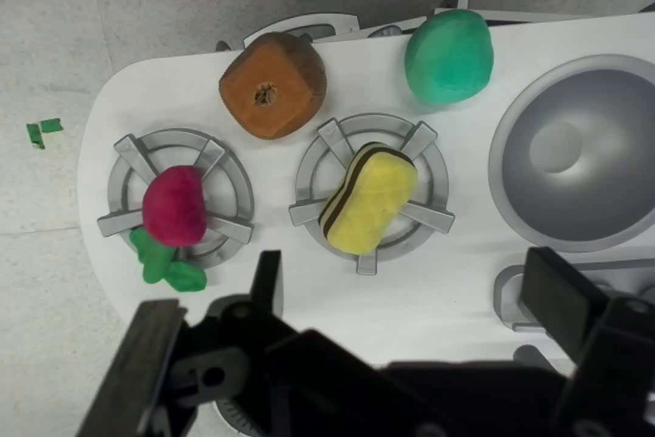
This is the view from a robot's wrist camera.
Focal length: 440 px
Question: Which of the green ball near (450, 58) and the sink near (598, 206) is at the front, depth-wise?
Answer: Should be the green ball.

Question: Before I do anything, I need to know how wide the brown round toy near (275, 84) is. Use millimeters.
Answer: That'd be about 85 mm.

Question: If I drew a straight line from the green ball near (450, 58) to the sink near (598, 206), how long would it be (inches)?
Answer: Around 7.8 in.

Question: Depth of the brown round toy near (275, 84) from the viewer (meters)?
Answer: Looks like 0.329 m.

